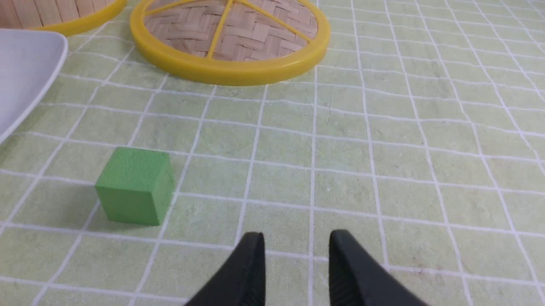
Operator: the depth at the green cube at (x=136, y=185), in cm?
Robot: Around 23.0 centimetres.
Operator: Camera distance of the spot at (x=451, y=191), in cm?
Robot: That's 29.4 centimetres.
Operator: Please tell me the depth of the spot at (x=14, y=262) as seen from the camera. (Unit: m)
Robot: I'd say 0.224 metres.
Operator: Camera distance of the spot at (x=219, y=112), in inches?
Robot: Looks like 13.4 inches.
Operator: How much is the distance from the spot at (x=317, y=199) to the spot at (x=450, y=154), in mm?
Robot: That's roughly 128 millimetres.
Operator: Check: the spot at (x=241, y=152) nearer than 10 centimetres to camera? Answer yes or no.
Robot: No.
